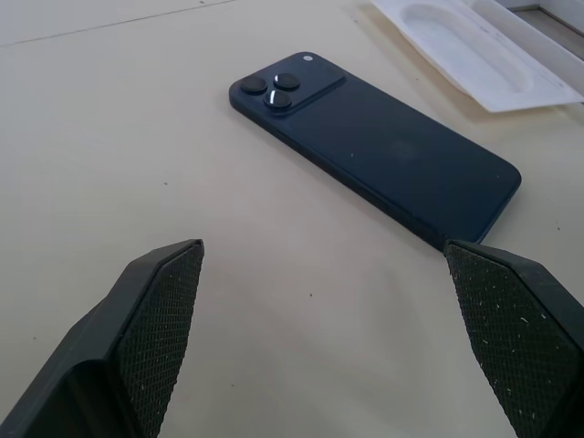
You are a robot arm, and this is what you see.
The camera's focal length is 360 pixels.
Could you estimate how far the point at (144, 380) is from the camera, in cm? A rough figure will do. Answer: 6
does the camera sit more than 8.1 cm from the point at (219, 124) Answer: yes
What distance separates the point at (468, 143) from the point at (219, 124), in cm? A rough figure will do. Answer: 14
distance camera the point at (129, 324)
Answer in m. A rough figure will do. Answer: 0.06
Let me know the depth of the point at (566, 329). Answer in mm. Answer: 59
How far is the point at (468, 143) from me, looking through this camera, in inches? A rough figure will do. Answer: 8
